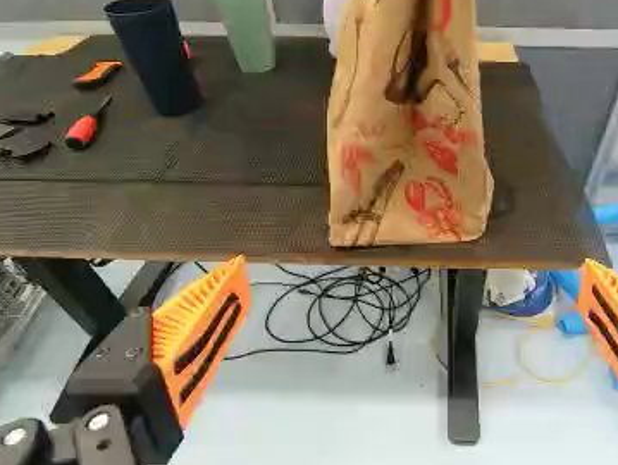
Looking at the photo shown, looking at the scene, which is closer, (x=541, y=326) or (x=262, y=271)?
(x=541, y=326)

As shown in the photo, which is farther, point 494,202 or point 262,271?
point 262,271

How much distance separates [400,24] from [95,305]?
42.41 inches

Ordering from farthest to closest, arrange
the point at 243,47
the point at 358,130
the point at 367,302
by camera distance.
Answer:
1. the point at 367,302
2. the point at 243,47
3. the point at 358,130

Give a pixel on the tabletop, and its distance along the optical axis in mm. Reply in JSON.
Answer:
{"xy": [55, 195], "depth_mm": 626}

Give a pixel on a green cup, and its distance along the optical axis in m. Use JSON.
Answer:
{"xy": [243, 16], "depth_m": 0.723}

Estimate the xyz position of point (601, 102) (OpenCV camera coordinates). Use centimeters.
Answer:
(72.1, -32.0, 85.4)

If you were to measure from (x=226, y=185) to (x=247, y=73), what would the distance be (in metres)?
0.332

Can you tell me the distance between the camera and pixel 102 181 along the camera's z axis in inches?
24.92

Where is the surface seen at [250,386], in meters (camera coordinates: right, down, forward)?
(-0.127, 0.365, 1.099)

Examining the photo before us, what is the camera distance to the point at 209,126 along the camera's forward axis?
0.697 m

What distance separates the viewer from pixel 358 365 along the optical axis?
1.064m

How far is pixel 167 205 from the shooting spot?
576 millimetres

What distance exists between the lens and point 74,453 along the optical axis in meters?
0.123

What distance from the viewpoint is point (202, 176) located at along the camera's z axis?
0.608m

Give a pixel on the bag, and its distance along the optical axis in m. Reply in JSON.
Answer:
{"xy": [408, 100], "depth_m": 0.345}

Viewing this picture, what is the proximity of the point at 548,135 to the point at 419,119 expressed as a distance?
325 mm

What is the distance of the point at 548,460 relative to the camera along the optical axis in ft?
2.693

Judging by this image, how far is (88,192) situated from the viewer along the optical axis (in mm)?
621

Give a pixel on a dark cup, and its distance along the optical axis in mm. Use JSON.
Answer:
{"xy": [154, 57], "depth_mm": 658}

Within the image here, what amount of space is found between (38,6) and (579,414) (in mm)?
1605
